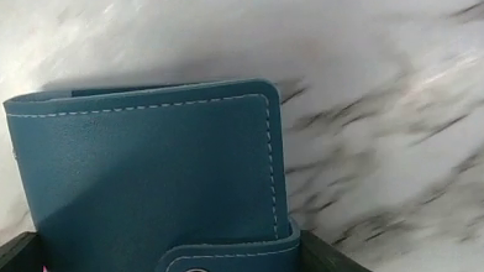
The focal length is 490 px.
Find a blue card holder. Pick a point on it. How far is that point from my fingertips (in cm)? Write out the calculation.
Where the fingertips would meet: pixel (167, 243), depth: about 14.9 cm
Blue card holder: pixel (154, 186), depth: about 12.6 cm
Forward = object depth - fingertip depth = 12.6 - 14.9 = -2.3 cm
Right of the fingertips: about -0.2 cm
Down from the fingertips: about -1.8 cm
Total distance = sqrt(forward^2 + right^2 + down^2) = sqrt((-2.3)^2 + (-0.2)^2 + (-1.8)^2) = 2.9 cm
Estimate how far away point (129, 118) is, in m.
0.12
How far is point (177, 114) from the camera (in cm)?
11.8
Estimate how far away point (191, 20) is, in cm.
13.1
